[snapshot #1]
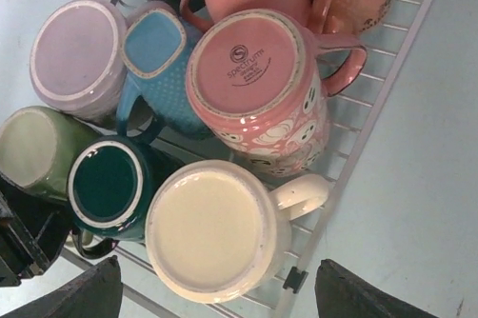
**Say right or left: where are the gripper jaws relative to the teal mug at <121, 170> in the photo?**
right

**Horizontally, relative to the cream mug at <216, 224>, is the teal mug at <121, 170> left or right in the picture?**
left

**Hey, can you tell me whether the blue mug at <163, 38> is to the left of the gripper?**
Yes.

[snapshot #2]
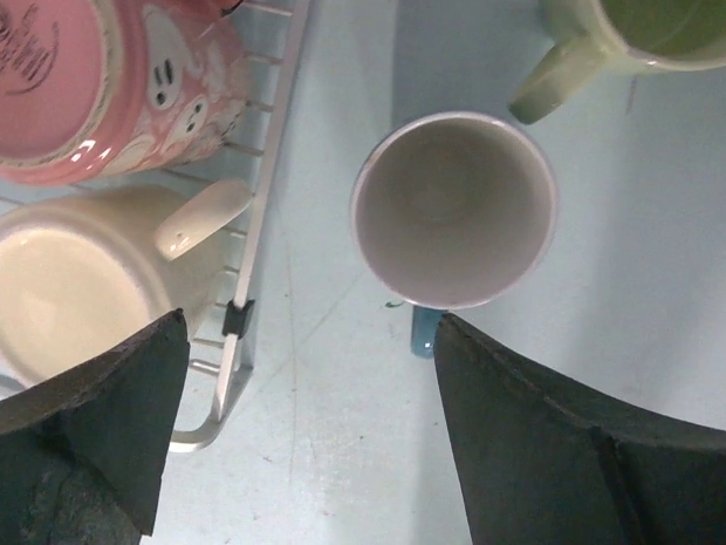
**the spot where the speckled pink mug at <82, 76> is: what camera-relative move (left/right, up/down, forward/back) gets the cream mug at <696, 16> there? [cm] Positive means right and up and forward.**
(-25.8, -6.2, -8.8)

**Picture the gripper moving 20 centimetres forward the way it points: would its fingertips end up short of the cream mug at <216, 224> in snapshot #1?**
No.

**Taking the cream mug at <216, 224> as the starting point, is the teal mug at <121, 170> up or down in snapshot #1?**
up

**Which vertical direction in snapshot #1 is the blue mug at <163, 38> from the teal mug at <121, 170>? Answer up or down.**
up

